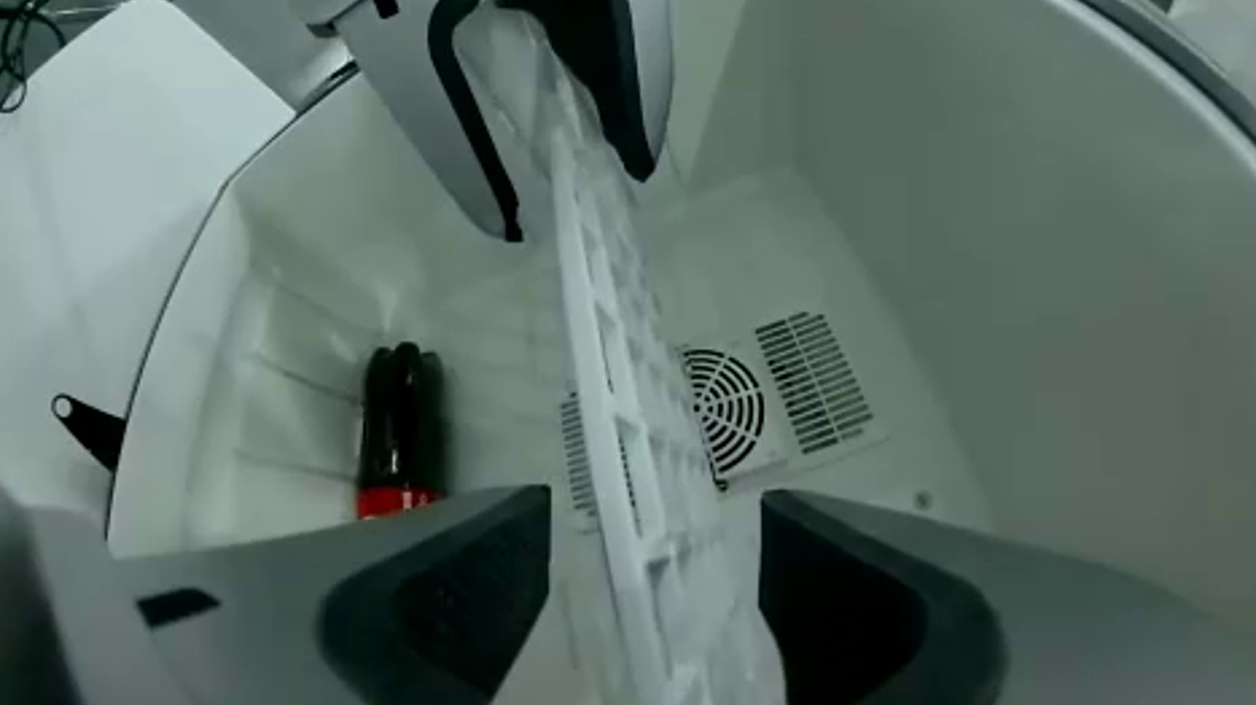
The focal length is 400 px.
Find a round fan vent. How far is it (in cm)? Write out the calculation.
Location: (730, 391)
Opposite edges: (716, 351), (744, 461)
Size in the image = sqrt((744 - 716)^2 + (461 - 351)^2) = 114 px
Real size ≈ 7.1 cm
Distance from the camera = focal length * real size / size in the image = 400 * 7.1 / 114 = 24.9 cm
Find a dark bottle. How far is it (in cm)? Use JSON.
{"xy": [407, 378], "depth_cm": 28.0}
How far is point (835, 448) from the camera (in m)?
0.22
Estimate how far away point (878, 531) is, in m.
0.06
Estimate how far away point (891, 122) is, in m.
0.17
